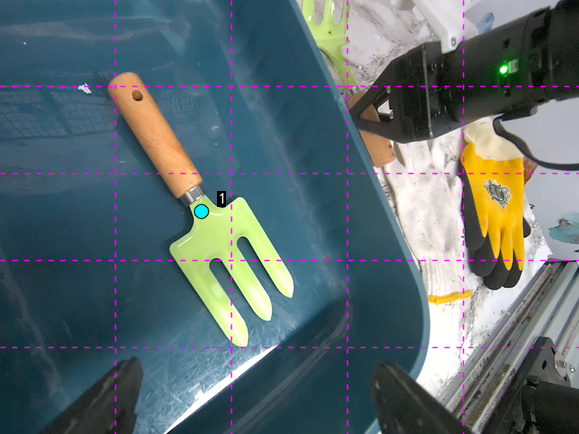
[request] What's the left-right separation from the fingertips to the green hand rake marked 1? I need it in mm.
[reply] Left 40 millimetres.
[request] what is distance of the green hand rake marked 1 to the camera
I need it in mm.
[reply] 198 millimetres.
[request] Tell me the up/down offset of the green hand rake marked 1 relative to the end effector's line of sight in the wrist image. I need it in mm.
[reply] Up 6 millimetres.
